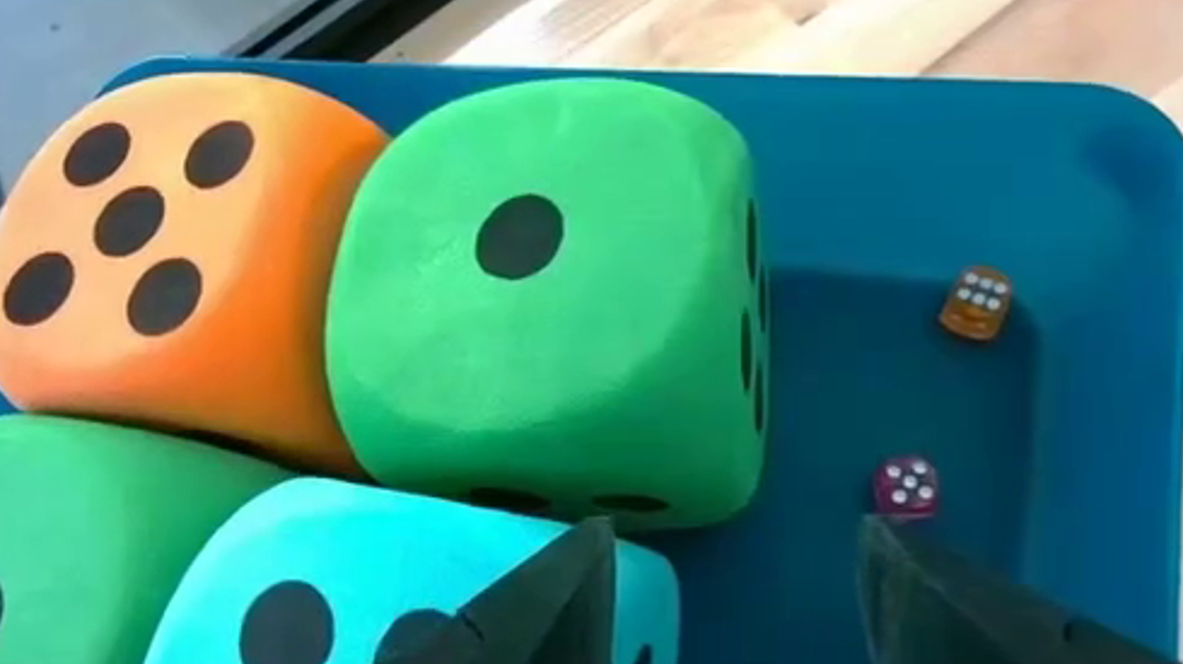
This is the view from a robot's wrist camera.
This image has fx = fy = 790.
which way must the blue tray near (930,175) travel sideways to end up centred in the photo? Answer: left
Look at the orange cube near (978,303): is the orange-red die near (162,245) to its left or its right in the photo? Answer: left
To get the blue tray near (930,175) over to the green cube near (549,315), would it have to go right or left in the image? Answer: left
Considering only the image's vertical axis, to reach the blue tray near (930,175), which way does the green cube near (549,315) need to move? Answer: up
